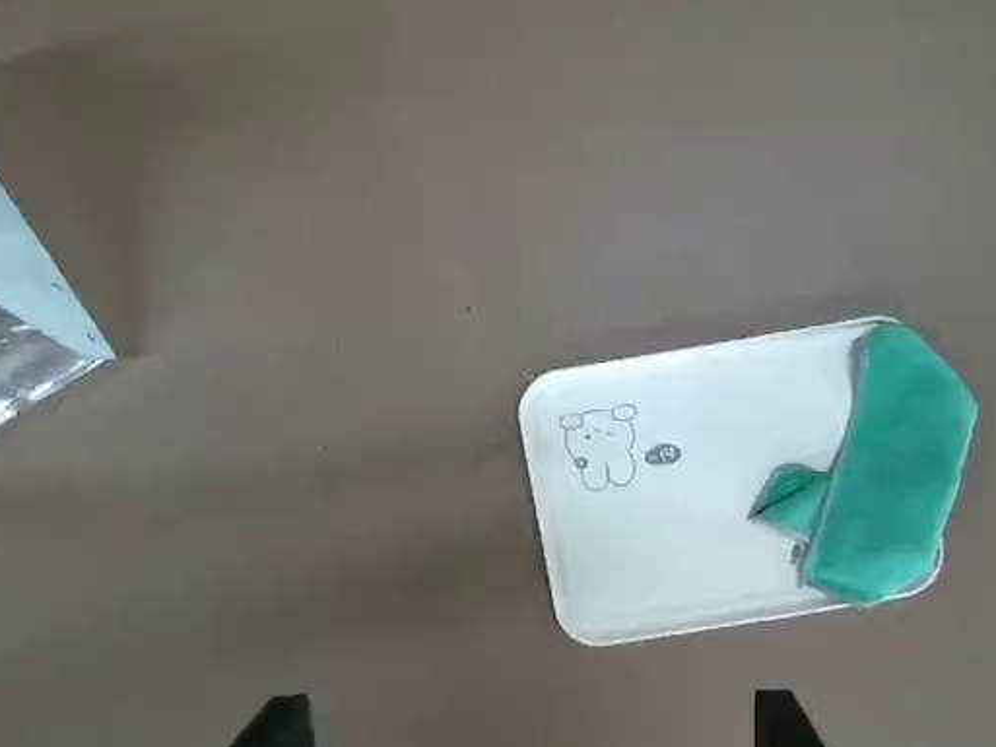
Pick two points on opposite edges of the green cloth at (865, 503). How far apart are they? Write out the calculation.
True span ≈ 19.3 cm
Edges: (812, 585), (953, 368)
Span in pixels = sqrt((953 - 812)^2 + (585 - 368)^2) = 259 px
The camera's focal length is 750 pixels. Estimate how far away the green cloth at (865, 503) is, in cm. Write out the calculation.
Depth = focal length * true span / span in pixels = 750 * 19.3 / 259 = 55.9 cm
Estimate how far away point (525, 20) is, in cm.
54.8
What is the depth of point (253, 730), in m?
0.125
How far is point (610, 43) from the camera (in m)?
0.549
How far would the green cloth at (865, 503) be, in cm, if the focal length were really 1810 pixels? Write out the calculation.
Depth = focal length * true span / span in pixels = 1810 * 19.3 / 259 = 134.9 cm
